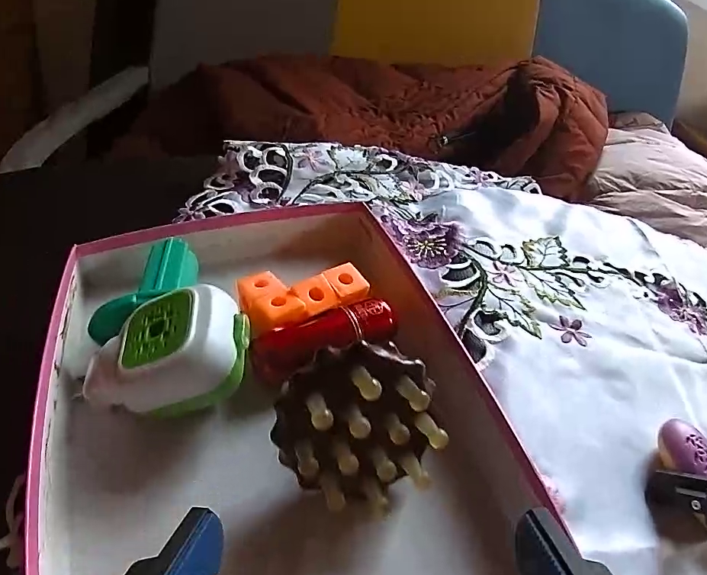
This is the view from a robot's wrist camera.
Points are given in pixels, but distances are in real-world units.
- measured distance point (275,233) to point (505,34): 76 cm
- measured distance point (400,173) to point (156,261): 24 cm
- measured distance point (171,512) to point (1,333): 18 cm
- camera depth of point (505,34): 79 cm
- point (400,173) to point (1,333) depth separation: 17 cm
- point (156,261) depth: 23 cm
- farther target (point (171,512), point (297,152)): Point (297,152)
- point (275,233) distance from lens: 29 cm
